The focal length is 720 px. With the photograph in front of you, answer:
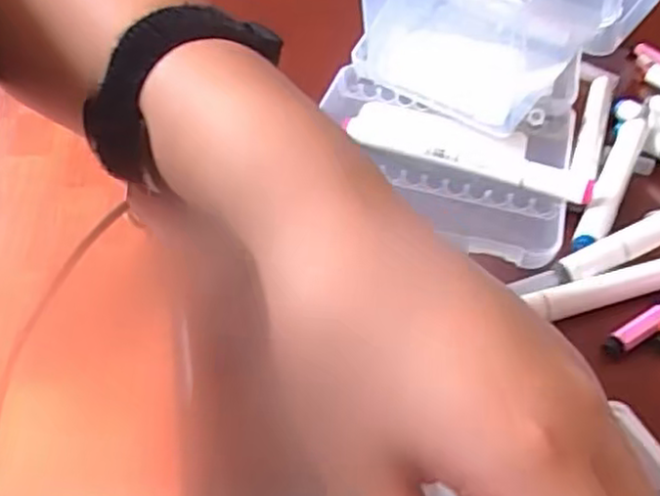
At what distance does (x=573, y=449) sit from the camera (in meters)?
0.15

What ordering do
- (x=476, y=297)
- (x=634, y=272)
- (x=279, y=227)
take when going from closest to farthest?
(x=476, y=297) → (x=279, y=227) → (x=634, y=272)

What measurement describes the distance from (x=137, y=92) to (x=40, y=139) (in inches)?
56.20

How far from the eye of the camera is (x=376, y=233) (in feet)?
0.67

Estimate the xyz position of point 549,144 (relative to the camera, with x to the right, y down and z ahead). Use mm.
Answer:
(140, -66, 457)

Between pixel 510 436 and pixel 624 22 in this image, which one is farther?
pixel 624 22

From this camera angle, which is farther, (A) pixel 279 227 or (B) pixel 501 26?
(B) pixel 501 26

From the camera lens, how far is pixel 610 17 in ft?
1.69

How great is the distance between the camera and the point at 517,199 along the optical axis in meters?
0.40

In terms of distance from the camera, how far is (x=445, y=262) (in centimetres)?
19.6

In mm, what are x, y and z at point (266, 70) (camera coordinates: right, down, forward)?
(-21, -58, 234)

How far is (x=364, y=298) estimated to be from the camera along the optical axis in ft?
0.64

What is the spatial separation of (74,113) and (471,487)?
0.20 m

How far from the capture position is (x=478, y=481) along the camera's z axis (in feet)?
0.49

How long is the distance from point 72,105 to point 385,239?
5.59 inches

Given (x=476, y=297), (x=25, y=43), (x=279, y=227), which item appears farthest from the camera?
(x=25, y=43)

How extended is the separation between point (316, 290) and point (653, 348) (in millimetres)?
205

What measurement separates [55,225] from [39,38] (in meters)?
1.18

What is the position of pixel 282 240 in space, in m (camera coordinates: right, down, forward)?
(-0.014, -0.002, 0.209)

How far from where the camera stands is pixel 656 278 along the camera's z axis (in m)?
0.36

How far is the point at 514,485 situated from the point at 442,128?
0.34m

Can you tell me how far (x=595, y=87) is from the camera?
1.603ft

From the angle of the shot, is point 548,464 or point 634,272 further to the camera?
point 634,272
